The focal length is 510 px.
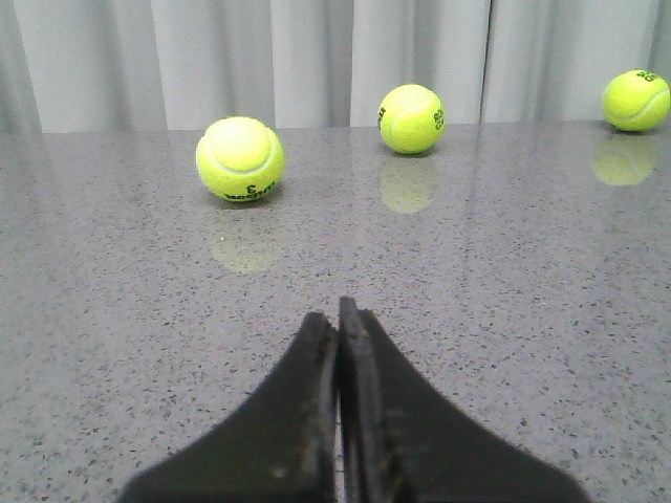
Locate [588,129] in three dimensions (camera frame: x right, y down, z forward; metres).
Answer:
(0.294, -0.115, 0.605)

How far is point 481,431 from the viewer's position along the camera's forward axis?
7.1 cm

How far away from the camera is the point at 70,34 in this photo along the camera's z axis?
0.61 meters

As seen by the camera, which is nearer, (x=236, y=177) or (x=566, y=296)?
(x=566, y=296)

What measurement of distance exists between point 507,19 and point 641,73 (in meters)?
0.16

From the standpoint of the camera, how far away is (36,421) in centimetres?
21.3

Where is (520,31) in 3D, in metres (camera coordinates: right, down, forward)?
(0.218, -0.232, 0.613)

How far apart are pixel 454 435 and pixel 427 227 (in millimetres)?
310

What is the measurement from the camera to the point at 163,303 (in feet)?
0.96

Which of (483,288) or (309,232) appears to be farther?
(309,232)

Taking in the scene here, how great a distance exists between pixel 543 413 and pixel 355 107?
1.648 feet

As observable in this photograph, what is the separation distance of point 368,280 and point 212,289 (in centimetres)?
9.3

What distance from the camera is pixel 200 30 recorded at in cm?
61.6

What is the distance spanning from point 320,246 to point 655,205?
0.26 meters

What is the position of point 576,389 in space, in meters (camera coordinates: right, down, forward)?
(0.101, 0.068, 0.218)

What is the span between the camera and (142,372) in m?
0.24

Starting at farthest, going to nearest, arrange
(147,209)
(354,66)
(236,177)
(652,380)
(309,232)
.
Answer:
(354,66) > (147,209) > (236,177) > (309,232) > (652,380)

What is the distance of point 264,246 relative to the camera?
1.164 feet

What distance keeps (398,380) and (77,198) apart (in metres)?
0.44

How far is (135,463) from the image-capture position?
0.19 m

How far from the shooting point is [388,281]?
30.6cm

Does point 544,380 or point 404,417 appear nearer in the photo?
point 404,417

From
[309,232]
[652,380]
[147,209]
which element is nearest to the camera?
[652,380]
